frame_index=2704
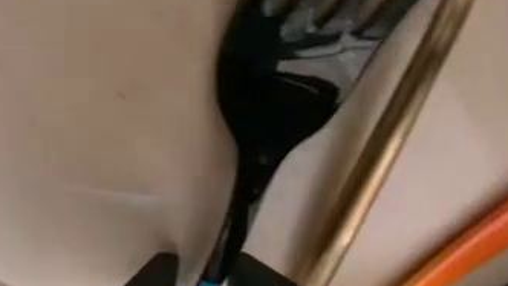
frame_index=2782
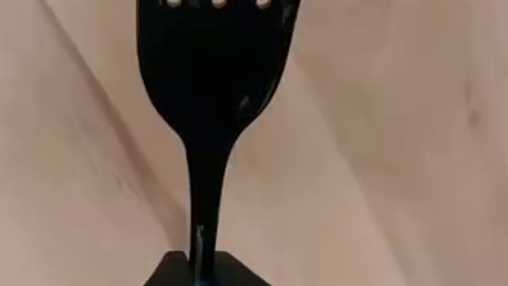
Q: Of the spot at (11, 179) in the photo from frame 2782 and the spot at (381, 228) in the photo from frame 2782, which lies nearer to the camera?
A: The spot at (11, 179) in the photo from frame 2782
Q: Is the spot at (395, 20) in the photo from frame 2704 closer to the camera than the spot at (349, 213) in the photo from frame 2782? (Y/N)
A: Y
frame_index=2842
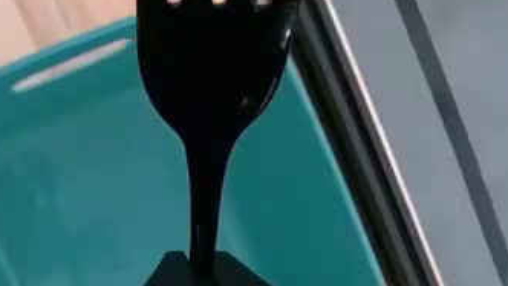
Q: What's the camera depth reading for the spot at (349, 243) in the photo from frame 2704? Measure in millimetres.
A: 99 mm
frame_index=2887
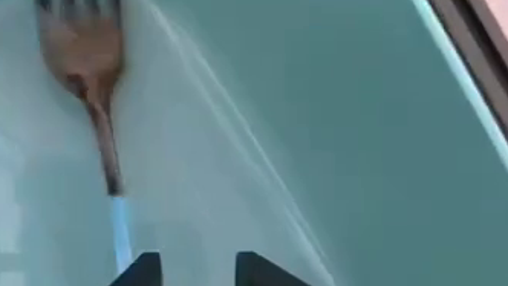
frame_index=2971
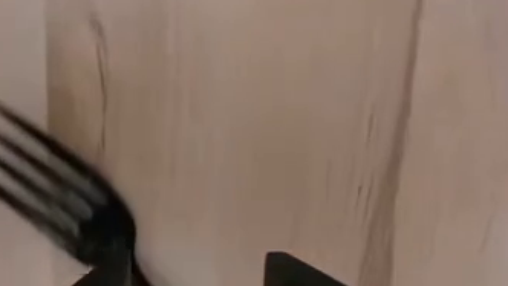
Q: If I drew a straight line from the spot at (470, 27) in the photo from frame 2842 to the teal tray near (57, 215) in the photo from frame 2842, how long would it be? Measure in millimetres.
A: 1726 mm
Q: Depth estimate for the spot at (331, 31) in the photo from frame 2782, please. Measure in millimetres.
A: 128 mm
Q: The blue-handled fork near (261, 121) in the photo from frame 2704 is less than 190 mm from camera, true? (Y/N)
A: Y
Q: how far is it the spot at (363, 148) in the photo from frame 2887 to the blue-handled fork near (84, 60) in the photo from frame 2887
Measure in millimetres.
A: 87 mm
